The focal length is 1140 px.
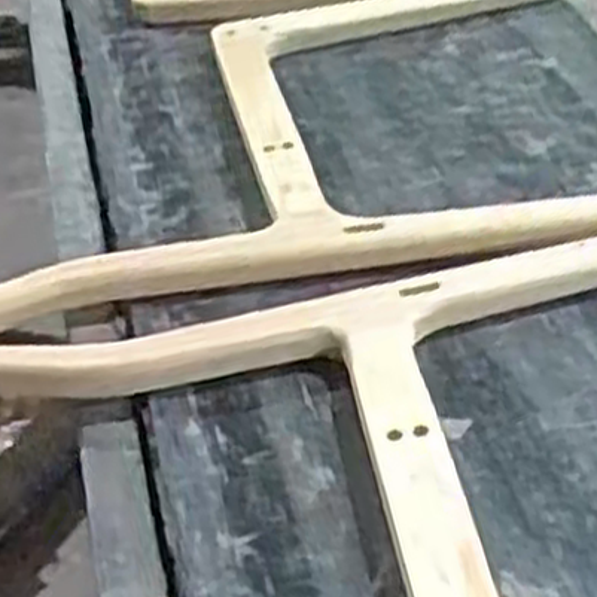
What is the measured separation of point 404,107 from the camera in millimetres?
1221

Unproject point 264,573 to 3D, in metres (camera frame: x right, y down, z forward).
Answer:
(-0.023, 0.184, 0.759)

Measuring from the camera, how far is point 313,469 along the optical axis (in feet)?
2.697

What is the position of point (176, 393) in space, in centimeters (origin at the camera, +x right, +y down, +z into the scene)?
(-9.4, 7.4, 88.7)

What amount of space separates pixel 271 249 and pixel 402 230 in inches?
4.59

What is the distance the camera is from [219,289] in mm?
993

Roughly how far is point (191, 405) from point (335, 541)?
0.174 meters

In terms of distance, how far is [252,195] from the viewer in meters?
1.123

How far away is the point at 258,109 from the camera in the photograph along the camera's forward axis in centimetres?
122.9

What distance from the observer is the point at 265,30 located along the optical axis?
1332mm

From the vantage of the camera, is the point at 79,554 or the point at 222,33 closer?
the point at 222,33

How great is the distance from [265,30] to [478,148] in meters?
0.317

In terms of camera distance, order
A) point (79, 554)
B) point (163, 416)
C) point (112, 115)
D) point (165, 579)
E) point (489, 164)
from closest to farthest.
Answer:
point (165, 579), point (163, 416), point (489, 164), point (112, 115), point (79, 554)

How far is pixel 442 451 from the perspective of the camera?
795mm

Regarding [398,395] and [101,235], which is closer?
[398,395]

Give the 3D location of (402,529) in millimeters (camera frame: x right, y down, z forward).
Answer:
(69, 154, 755)

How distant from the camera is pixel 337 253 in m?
1.004

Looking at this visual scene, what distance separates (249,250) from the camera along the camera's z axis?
1.009 m

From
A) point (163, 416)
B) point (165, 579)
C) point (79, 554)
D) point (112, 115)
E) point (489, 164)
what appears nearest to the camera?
point (165, 579)

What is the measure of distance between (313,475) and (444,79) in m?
0.584

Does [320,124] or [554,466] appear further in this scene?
[320,124]

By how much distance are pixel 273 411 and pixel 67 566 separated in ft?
3.027

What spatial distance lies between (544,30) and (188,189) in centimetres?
48.8
